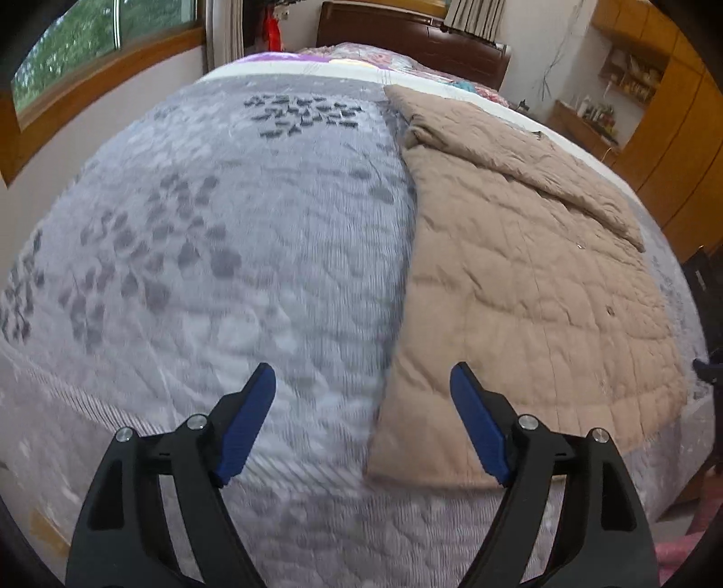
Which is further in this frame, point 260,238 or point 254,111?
point 254,111

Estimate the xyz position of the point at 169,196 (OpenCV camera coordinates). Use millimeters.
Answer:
(-204, -104, 221)

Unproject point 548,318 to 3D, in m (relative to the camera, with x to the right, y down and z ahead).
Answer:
(0.153, 0.018, 0.194)

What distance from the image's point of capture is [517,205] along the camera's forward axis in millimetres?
266

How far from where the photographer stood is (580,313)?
0.21 m

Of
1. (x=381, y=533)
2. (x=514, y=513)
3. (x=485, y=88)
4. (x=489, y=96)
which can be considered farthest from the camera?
(x=485, y=88)

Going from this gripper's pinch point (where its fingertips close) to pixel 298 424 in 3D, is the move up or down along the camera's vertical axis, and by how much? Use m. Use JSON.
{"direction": "down", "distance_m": 0.039}

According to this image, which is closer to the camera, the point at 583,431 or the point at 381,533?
the point at 381,533

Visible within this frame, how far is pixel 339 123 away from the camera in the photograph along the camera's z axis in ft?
1.11

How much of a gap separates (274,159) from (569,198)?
16.26 inches

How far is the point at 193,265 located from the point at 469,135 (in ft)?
1.22

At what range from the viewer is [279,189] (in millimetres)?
243

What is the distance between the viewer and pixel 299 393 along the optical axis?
0.15 metres

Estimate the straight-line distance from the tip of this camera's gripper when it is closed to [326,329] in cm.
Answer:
5.6

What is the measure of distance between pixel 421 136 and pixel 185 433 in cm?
35.4

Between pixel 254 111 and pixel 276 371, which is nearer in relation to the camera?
pixel 276 371

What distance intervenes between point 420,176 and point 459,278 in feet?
0.43

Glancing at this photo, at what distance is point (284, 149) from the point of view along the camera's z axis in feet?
0.93

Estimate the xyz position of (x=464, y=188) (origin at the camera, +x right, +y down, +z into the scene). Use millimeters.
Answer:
(101, -110, 253)

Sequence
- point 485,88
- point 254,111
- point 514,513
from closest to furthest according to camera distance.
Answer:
point 514,513 → point 254,111 → point 485,88

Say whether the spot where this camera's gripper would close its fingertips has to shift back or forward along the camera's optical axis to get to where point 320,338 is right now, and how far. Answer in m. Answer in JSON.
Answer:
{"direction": "forward", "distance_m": 0.045}

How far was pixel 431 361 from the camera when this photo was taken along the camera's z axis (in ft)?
0.52

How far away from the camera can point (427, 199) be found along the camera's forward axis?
236 millimetres

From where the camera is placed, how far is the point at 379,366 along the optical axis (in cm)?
17.2

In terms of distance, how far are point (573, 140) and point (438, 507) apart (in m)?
3.15

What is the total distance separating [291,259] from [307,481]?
0.503 ft

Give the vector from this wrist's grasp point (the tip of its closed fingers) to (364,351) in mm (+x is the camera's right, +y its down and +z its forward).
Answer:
(0, 0, 45)
